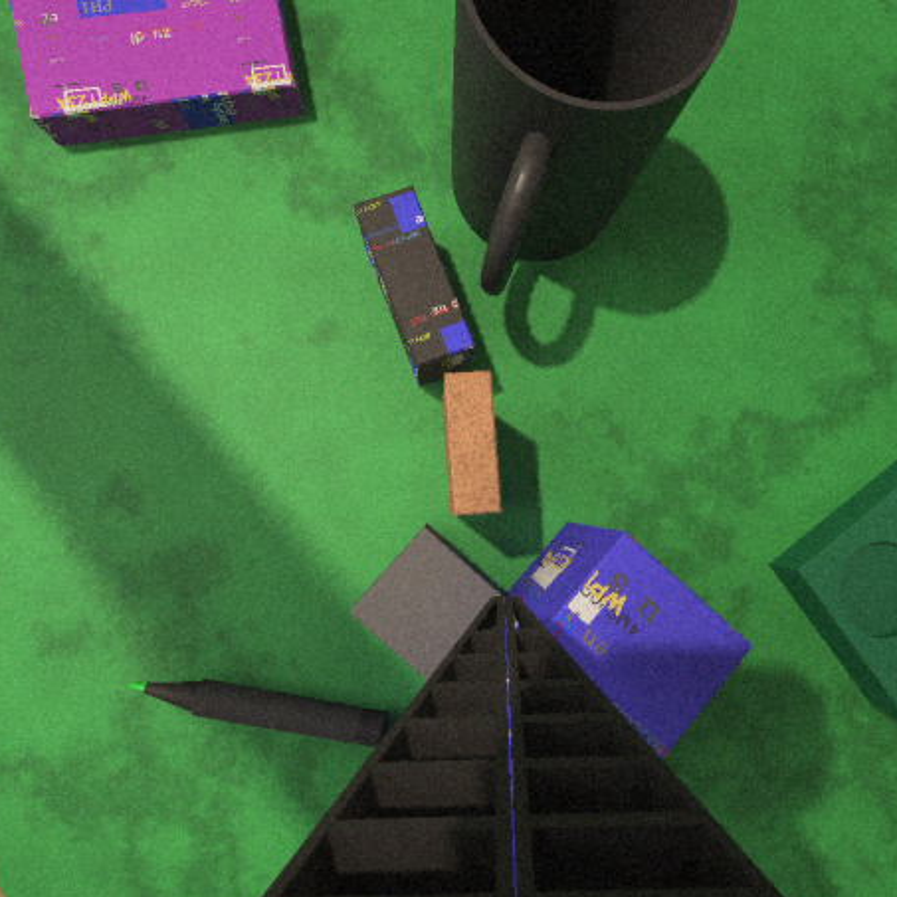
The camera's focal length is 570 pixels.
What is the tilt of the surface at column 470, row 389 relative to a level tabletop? 0 deg
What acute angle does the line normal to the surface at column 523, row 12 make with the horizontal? 1 deg
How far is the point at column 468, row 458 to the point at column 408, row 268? 8.0 centimeters
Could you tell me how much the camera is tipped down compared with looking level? 85 deg
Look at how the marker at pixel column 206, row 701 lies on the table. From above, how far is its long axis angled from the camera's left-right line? 12 deg
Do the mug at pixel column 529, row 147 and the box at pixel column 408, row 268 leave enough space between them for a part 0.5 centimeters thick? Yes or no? Yes
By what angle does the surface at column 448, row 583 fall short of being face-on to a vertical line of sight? 0 deg
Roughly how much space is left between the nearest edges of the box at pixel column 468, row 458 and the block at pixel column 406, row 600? 1.0 centimeters
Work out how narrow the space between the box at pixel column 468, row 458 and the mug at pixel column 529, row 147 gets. 3.2 centimeters
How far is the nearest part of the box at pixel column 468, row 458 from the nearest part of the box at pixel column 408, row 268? 1.1 centimeters
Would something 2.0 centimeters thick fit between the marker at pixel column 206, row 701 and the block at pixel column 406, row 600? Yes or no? Yes
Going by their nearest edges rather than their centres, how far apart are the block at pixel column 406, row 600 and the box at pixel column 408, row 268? 6.0 centimeters
